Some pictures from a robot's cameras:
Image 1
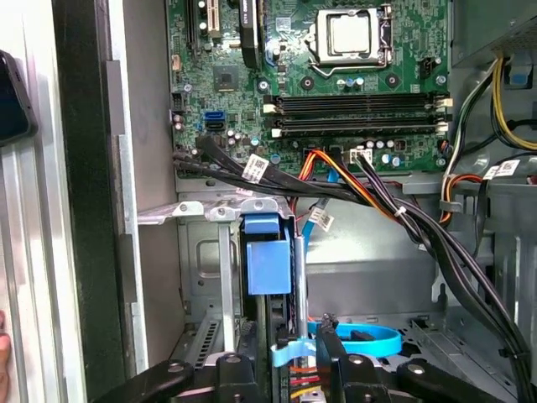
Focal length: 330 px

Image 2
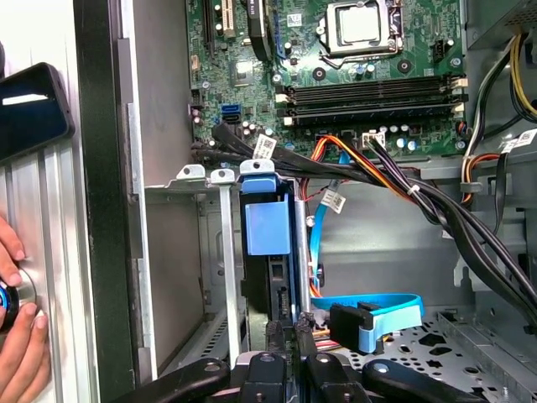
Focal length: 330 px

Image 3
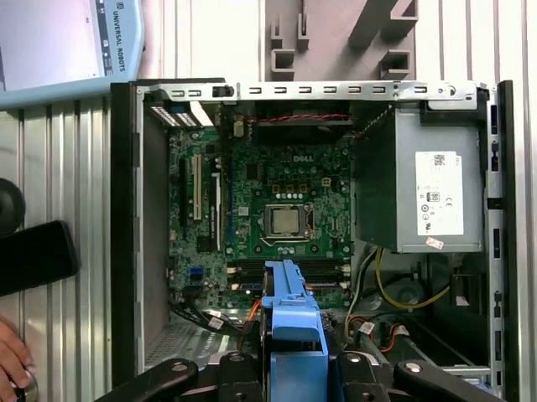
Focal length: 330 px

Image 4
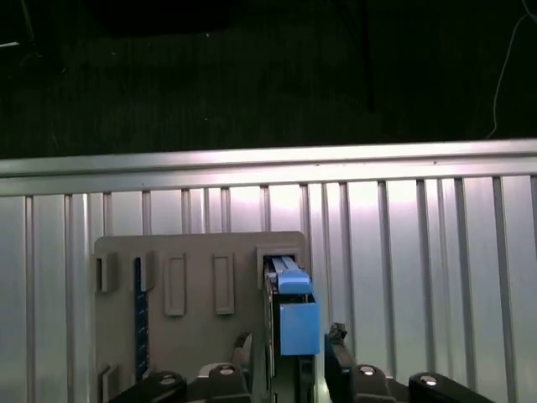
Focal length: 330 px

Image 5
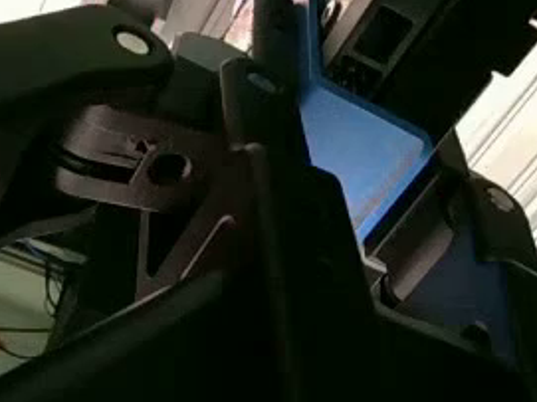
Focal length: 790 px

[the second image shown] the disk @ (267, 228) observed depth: 17.0 cm.
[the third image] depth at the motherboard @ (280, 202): 44.6 cm.
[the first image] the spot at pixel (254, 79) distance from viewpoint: 29.0 cm.
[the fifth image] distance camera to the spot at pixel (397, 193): 13.8 cm.
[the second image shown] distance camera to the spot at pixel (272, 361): 10.8 cm.
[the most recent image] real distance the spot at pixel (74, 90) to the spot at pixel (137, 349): 3.7 cm.
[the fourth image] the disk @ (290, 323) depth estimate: 17.4 cm.
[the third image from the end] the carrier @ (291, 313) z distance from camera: 12.9 cm.
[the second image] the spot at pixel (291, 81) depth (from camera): 30.2 cm.
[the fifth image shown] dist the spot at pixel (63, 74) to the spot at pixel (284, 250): 3.6 cm.
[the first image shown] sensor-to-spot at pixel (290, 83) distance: 29.0 cm.
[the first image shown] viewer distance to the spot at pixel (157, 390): 9.1 cm.
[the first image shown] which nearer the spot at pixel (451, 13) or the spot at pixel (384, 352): The spot at pixel (384, 352).
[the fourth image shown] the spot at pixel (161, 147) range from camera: 112.5 cm.
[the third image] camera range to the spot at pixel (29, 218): 46.2 cm.
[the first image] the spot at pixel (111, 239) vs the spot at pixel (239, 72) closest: The spot at pixel (111, 239).
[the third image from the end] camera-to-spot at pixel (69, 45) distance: 43.7 cm.
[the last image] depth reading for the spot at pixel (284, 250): 8.4 cm.
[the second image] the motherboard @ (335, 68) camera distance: 29.7 cm.
